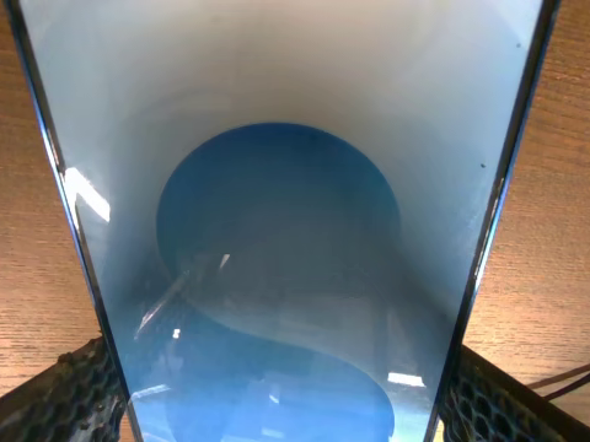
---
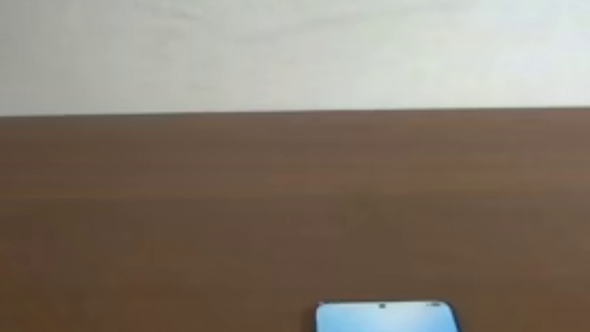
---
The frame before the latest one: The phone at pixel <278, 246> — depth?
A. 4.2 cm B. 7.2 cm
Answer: B.
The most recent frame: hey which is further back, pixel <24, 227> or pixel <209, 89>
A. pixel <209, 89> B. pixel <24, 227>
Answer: A.
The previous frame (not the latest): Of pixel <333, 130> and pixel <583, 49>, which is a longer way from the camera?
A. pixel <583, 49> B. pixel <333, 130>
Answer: A.
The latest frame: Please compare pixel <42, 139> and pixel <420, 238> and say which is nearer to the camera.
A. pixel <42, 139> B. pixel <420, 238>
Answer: B.
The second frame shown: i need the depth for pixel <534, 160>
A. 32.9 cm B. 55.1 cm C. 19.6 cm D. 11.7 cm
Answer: B.
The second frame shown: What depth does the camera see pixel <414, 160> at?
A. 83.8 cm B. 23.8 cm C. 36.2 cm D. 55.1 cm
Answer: D.
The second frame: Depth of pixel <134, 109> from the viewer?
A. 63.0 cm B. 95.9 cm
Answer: A.
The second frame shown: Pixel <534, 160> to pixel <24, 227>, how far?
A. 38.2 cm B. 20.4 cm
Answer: A.
